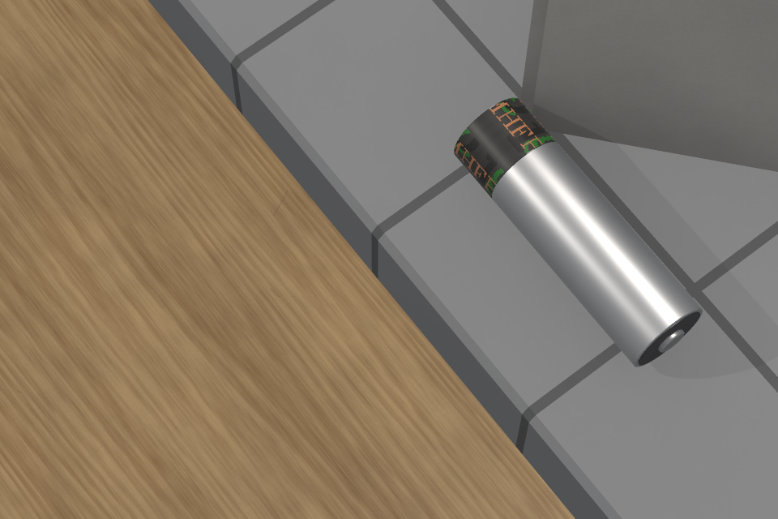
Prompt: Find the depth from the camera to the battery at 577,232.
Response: About 510 mm

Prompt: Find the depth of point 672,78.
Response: About 504 mm

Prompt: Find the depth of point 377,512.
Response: About 1239 mm

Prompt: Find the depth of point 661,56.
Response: About 496 mm

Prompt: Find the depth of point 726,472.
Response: About 509 mm

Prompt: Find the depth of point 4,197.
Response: About 1313 mm

